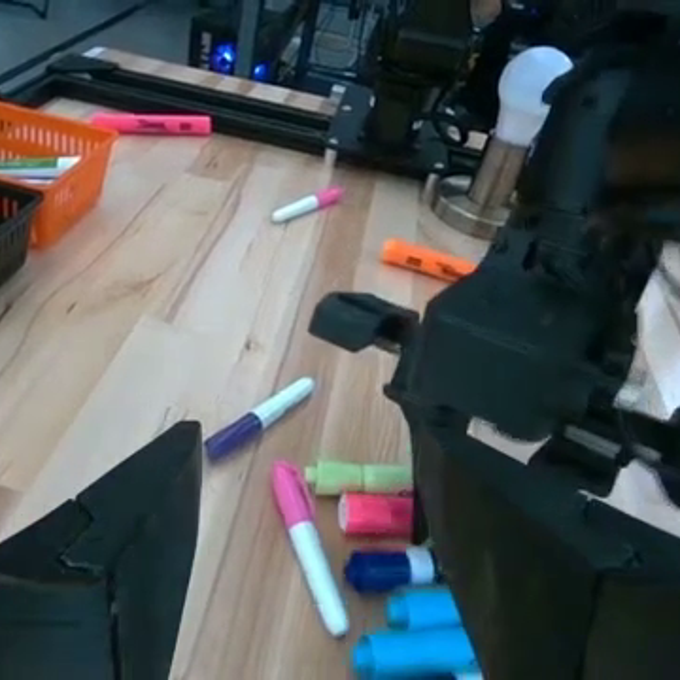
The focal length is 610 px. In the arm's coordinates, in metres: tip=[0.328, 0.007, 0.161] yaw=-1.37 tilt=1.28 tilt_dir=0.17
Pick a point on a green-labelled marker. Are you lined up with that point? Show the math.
Green-labelled marker: pixel (337, 478)
Where the gripper would land, going straight down: below the picture
Gap right in the picture ≈ 0.047 m
Gap up in the picture ≈ 0.135 m
Picture right, in the arm's axes = (cos(yaw), sin(yaw)) = (cos(-1.37), sin(-1.37)) = (0.199, -0.980)
Picture up, in the arm's axes = (-sin(yaw), cos(yaw)) = (0.980, 0.199)
Move = gap right × picture right + gap up × picture up = 0.047 × (0.199, -0.980) + 0.135 × (0.980, 0.199) = (0.142, -0.019) m
Target = tip + move = (0.328, 0.007) + (0.142, -0.019) = (0.470, -0.012) m
Length of the move = √(0.142² + (-0.019)²) = 0.143 m
Lined up (within 0.02 m)? 0.143 ≥ 0.02, so no
